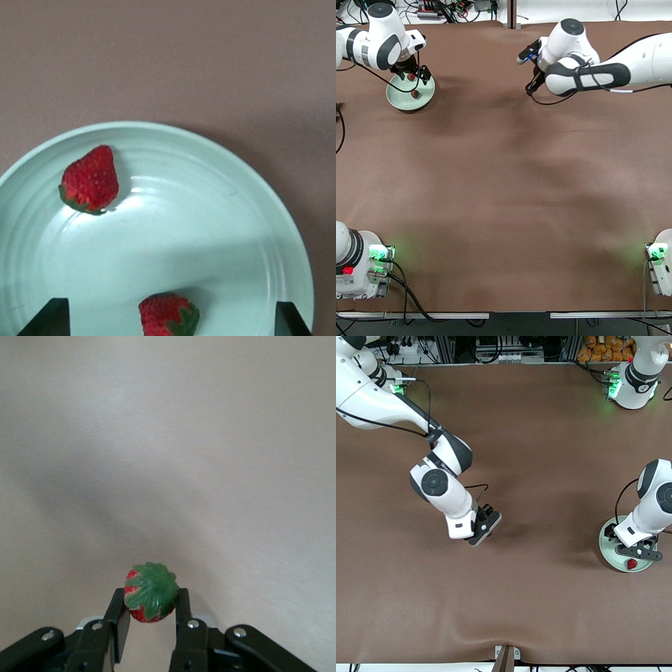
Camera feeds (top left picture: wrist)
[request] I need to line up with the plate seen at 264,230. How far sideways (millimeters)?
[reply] 49 mm to the right.
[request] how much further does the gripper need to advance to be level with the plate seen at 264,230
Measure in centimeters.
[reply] Approx. 3.4 cm.
